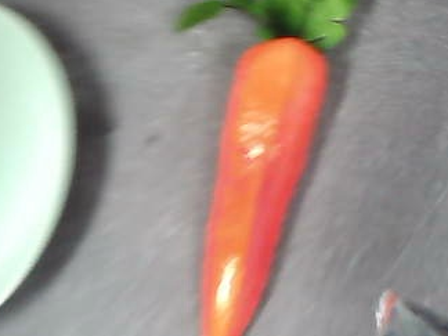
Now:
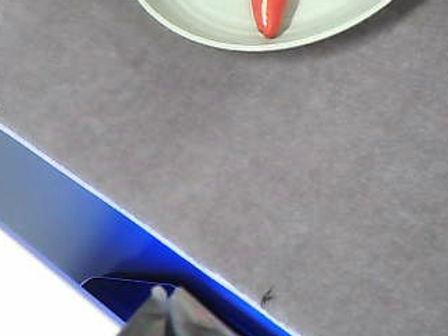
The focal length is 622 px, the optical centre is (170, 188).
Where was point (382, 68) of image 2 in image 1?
out of view
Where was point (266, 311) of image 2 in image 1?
out of view
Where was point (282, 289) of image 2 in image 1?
out of view
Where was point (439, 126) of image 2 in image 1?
out of view
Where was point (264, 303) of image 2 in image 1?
out of view
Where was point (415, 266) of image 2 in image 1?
out of view
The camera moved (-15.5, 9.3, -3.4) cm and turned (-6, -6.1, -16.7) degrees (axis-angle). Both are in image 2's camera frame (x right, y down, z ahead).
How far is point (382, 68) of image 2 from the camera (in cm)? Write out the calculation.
Match in image 1: out of view, so can't triangulate
Estimated depth ≈ 34.1 cm
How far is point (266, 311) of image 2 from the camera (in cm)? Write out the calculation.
Match in image 1: out of view, so can't triangulate
Estimated depth ≈ 32.6 cm
